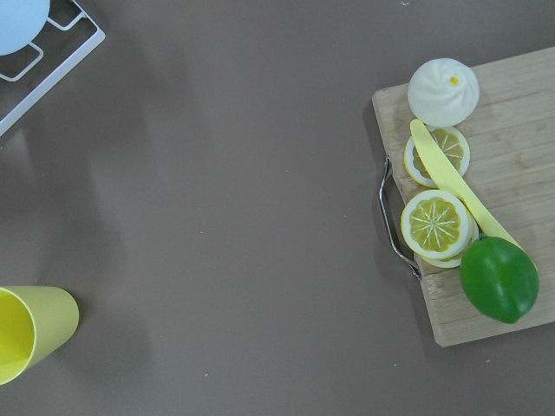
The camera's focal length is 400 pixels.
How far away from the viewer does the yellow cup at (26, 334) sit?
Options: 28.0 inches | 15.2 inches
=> 15.2 inches
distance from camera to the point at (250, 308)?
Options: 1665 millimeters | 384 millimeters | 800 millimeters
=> 384 millimeters
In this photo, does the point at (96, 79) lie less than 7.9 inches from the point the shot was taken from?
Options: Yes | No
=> No
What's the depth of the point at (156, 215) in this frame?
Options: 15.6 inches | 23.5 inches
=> 15.6 inches
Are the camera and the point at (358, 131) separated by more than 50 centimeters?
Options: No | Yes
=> No
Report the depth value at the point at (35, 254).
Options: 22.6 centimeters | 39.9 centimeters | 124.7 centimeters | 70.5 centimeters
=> 39.9 centimeters
